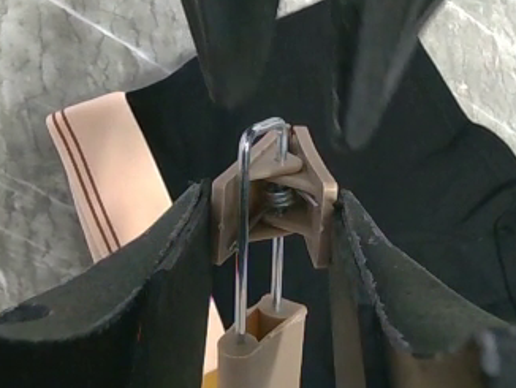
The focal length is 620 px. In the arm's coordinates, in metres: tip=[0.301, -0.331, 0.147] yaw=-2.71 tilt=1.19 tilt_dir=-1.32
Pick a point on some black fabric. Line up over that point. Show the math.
Black fabric: at (448, 192)
Where the gripper would land: (275, 202)
Error right in the picture: about 0.147 m
Error up in the picture: about 0.033 m
Picture right, in the arm's axes = (cos(yaw), sin(yaw)) = (cos(-2.71), sin(-2.71)) = (-0.908, -0.418)
Picture up, in the arm's axes = (-sin(yaw), cos(yaw)) = (0.418, -0.908)
Move = error right * picture right + error up * picture up = 0.147 * (-0.908, -0.418) + 0.033 * (0.418, -0.908) = (-0.120, -0.091) m
Goal = tip + move = (0.301, -0.331) + (-0.120, -0.091) = (0.181, -0.422) m
Length of the move = sqrt((-0.120)^2 + (-0.091)^2) = 0.151 m
Already lined up (within 0.02 m)? 0.151 >= 0.02, so no
